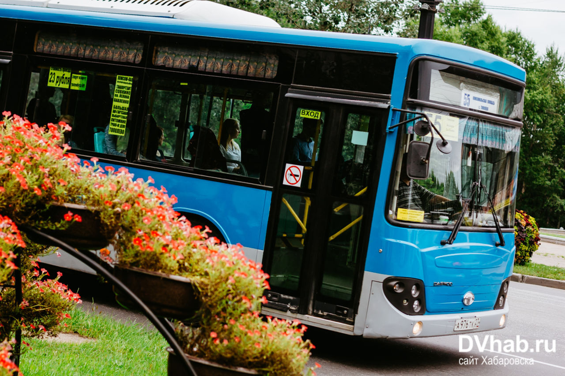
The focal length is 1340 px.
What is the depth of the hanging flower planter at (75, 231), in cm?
645.3
